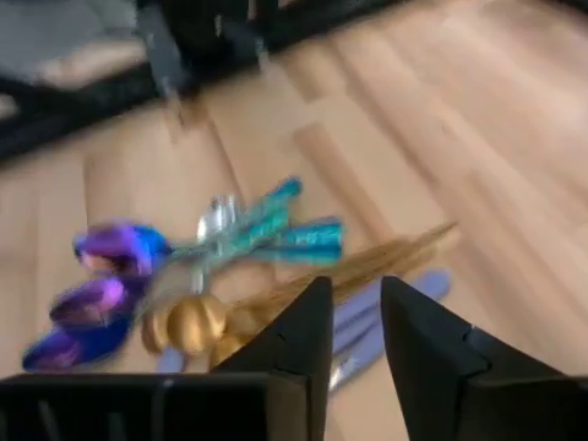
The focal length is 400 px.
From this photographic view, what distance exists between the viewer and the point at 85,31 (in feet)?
1.953

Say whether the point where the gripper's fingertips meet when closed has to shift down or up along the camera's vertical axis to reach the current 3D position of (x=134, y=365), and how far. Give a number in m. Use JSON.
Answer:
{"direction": "down", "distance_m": 0.079}

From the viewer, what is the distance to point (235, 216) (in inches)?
12.78

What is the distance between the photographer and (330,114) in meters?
0.381

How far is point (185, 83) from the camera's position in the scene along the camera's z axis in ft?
1.415

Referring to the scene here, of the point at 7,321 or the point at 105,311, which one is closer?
the point at 105,311

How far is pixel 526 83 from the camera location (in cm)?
34.8

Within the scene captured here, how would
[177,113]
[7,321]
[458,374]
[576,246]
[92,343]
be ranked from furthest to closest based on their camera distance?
[177,113] → [7,321] → [92,343] → [576,246] → [458,374]

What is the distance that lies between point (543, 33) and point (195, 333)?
42.9cm

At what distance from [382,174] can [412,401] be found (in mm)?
258

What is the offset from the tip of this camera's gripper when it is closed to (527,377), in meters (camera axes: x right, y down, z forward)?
(0.015, 0.004, -0.053)

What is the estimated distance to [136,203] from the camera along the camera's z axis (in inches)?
14.48

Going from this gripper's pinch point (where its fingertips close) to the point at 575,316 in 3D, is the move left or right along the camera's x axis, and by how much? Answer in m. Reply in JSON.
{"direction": "right", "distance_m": 0.153}

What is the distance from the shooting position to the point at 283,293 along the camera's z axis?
0.282 meters

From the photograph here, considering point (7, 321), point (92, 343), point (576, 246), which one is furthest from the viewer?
point (7, 321)

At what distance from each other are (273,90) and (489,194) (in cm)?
24.4

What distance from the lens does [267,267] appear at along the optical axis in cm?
29.8

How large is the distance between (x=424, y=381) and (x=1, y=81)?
0.457 m

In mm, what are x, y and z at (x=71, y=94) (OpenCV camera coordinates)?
(-224, -127, 420)

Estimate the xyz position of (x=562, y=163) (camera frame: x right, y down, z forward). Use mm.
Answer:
(209, -44, 292)

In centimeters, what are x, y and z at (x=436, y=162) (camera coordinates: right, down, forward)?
(11.8, -4.8, 31.9)

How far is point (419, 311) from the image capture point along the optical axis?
81 millimetres

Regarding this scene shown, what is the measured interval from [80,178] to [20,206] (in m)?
0.060

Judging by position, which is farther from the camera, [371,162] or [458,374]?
[371,162]

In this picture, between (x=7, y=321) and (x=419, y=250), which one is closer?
(x=419, y=250)

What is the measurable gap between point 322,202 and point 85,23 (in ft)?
1.704

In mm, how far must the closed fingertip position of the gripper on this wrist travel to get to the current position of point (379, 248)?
182
